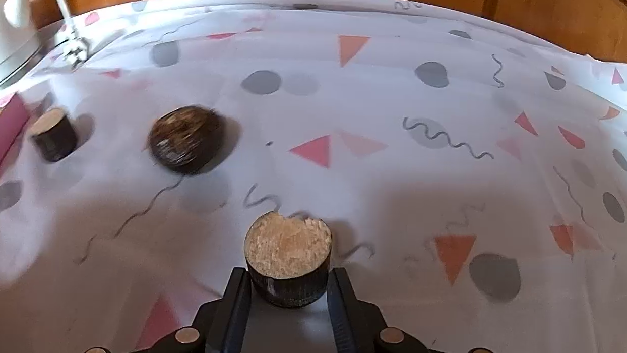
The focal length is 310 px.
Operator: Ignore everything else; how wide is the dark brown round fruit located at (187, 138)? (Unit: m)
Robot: 0.042 m
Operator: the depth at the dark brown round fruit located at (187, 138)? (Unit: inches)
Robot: 6.2 in
